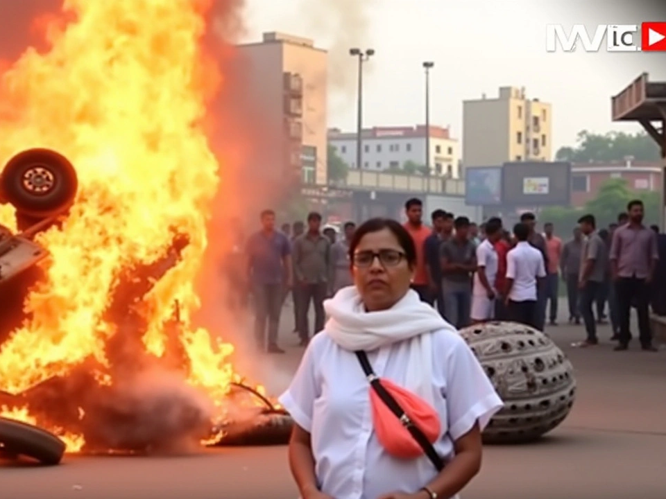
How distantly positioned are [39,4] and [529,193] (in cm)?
5082

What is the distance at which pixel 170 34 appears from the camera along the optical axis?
11440 mm

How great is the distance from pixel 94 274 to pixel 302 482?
6.35 meters

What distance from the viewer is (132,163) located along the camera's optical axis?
35.5 feet

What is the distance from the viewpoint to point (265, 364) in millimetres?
14287

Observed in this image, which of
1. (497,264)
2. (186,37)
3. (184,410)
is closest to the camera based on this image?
(184,410)

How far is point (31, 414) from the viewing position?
9685 mm

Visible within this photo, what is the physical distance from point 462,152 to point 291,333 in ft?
170

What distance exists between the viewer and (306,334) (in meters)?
19.4

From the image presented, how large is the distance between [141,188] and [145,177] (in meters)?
0.18

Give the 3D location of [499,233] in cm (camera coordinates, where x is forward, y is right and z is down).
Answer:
(1661, 188, -18)

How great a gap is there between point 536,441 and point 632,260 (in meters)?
7.28

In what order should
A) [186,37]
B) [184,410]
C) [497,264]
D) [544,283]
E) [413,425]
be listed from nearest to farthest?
[413,425] < [184,410] < [186,37] < [497,264] < [544,283]

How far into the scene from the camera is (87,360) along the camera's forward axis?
32.3 feet

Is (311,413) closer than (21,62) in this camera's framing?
Yes

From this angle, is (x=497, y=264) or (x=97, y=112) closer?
(x=97, y=112)

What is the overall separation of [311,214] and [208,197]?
7126 mm

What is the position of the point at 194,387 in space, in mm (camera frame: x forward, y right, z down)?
(10008, -948, 943)

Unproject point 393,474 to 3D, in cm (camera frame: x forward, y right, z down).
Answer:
(388, 16, 60)

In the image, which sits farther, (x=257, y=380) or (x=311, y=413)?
(x=257, y=380)

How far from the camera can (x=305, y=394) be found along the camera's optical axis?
13.5ft

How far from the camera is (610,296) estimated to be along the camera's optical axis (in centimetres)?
2088

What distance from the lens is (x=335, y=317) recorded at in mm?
4016
